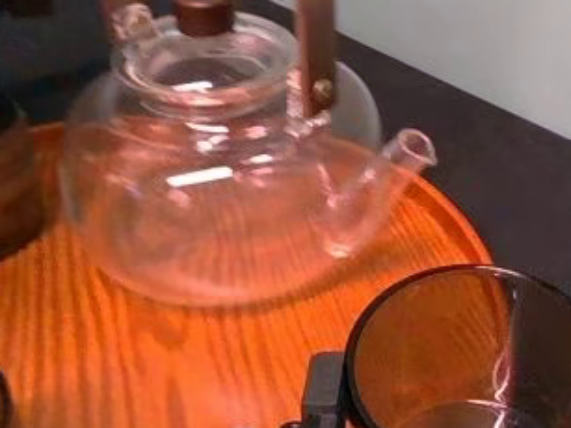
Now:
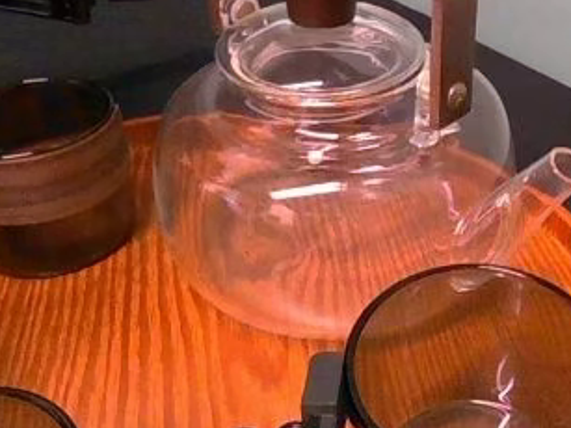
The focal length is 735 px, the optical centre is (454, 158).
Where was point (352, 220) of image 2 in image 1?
[239, 200]
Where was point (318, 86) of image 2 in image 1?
[207, 87]
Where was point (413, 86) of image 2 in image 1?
[287, 84]
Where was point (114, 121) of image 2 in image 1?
[19, 128]
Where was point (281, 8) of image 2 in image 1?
[170, 20]
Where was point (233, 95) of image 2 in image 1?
[130, 99]
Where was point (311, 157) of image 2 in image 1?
[203, 148]
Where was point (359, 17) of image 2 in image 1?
[240, 26]
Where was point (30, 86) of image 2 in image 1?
out of view
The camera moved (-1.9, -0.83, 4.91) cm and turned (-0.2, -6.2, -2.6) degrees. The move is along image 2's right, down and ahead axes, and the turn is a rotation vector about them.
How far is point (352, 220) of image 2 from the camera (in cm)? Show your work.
Same point in image 1: (239, 200)
Lens distortion: small
With the camera's turn undone = (239, 200) rotated by (0.2, 6.2, 2.6) degrees = (321, 189)
Disparity in x = 321 - 352 = -31 px
Pixels from centre = 321 - 454 = -133 px
Depth = (focal length · move right - pixels from centre · move ahead) / disparity = (735 · (-1.9) - (-133) · 4.91) / (-31) = (-1396.5 - (-653.03)) / (-31) = -743.47 / (-31) = 24.0 cm
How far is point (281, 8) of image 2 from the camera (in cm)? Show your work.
Same point in image 1: (170, 20)
Lens distortion: small
With the camera's turn undone = (170, 20) rotated by (0.2, 6.2, 2.6) degrees = (264, 12)
Disparity in x = 264 - 281 = -17 px
Pixels from centre = 264 - 454 = -190 px
Depth = (focal length · move right - pixels from centre · move ahead) / disparity = (735 · (-1.9) - (-190) · 4.91) / (-17) = (-1396.5 - (-932.9)) / (-17) = -463.6 / (-17) = 27.3 cm
